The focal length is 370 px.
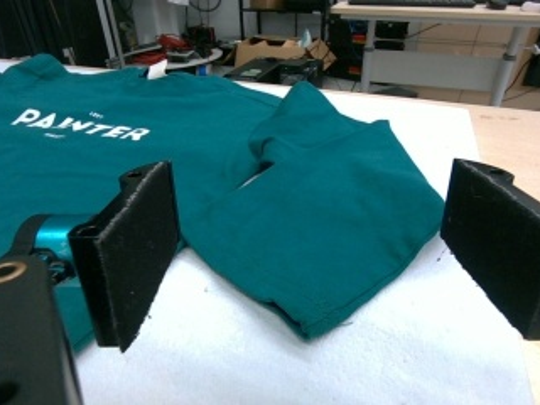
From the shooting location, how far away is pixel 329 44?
7.259 ft

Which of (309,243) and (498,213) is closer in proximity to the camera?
(498,213)

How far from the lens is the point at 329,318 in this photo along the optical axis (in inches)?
6.13

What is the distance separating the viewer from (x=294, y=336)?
0.498 ft

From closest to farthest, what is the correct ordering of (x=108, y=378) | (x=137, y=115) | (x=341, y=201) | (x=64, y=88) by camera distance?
(x=108, y=378), (x=341, y=201), (x=137, y=115), (x=64, y=88)

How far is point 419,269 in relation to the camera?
0.181 meters

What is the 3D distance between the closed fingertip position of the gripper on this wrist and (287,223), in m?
0.096

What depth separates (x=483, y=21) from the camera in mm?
1097

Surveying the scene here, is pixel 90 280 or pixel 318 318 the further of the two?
pixel 318 318

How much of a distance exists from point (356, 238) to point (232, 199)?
7.8cm

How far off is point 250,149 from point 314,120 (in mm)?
89

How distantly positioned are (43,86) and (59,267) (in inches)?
17.20

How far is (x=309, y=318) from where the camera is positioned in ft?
0.506

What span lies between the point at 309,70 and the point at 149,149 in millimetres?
1409

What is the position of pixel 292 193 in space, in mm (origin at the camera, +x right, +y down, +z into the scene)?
(14, -6, 227)

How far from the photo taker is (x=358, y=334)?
152mm

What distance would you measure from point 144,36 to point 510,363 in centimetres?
274.9

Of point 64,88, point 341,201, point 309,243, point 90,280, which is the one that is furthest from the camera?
point 64,88

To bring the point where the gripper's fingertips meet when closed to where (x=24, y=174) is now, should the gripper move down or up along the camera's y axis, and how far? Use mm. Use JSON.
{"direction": "up", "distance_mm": 26}

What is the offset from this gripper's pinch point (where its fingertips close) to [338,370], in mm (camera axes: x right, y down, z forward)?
(14, 58, 27)

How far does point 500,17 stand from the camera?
106.7 cm

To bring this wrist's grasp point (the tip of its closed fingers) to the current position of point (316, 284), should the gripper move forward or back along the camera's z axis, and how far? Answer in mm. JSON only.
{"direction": "forward", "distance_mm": 59}

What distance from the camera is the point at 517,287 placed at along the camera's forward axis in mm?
82

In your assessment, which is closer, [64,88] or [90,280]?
[90,280]

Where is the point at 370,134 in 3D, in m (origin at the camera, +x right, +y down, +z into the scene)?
(0.080, -0.054, 0.289)

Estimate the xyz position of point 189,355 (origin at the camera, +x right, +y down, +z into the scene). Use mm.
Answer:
(-32, 61, 147)

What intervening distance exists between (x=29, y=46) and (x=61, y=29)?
19.7cm
